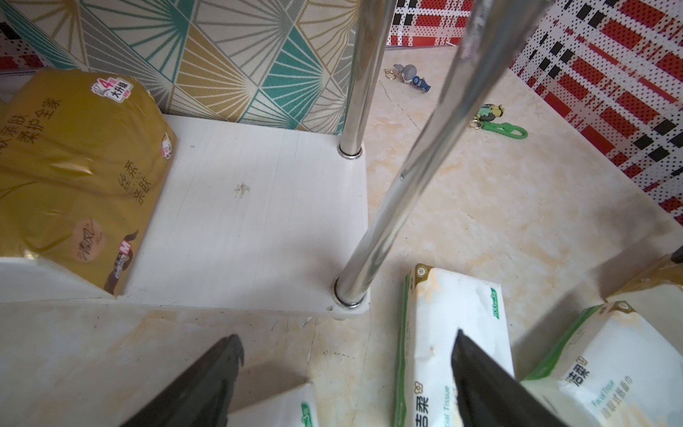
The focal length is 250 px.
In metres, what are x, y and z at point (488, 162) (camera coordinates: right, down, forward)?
(0.249, -0.081, 0.417)

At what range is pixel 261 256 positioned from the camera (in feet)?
0.719

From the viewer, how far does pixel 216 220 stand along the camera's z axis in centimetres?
23.0

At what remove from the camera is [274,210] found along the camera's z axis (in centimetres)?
24.4

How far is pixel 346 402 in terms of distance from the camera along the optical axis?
229mm

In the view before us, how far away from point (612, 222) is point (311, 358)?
0.491 meters

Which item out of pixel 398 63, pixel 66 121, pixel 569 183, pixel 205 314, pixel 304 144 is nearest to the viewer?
pixel 66 121

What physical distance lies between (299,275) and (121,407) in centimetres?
17.6

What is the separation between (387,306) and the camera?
0.910 ft

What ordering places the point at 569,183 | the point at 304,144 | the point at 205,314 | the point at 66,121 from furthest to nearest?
the point at 569,183
the point at 304,144
the point at 205,314
the point at 66,121

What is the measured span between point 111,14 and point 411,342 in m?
0.352

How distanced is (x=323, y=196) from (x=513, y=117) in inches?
18.36

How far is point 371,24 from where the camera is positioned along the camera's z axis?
0.608 ft

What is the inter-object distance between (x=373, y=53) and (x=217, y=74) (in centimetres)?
15.0

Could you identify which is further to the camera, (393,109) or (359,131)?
(393,109)

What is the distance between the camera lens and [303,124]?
325 millimetres

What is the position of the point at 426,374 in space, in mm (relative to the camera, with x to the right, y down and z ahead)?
(68, 120, 199)

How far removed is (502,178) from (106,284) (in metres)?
0.494

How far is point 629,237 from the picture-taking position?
14.71 inches

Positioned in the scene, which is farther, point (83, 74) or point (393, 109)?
point (393, 109)

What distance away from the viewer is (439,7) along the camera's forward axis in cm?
58.3

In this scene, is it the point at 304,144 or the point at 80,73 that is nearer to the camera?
the point at 80,73

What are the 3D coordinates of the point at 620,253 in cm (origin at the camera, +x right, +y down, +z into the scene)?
(40.4, 5.4, 35.7)
